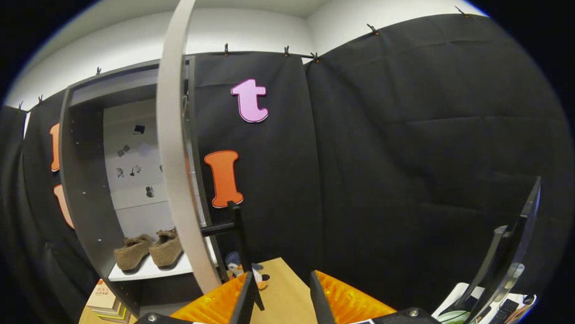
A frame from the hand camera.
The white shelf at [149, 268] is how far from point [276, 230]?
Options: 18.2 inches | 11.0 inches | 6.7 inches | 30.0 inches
30.0 inches
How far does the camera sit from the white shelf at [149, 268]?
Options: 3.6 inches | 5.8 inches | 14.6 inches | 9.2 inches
14.6 inches
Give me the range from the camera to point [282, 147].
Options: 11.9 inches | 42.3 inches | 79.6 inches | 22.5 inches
42.3 inches
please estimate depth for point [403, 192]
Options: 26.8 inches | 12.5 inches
26.8 inches
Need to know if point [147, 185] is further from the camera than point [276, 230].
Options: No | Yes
No
